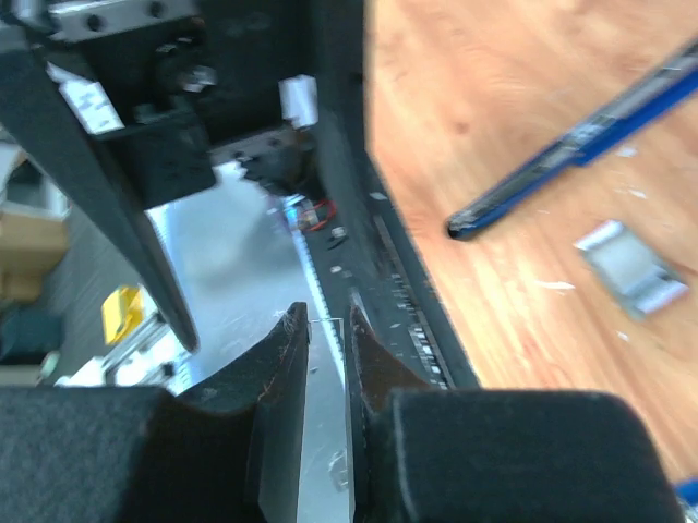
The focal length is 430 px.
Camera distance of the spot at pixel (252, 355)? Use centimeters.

Depth: 9.6 centimeters.

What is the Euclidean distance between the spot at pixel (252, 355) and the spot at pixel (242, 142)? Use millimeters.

About 142 millimeters, straight-line.

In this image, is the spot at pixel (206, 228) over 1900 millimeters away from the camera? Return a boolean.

false

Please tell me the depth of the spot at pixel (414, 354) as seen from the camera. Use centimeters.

The depth is 48.8 centimeters.

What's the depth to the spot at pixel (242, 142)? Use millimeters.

Estimated at 209 millimeters.

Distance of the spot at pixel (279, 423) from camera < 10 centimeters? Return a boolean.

true

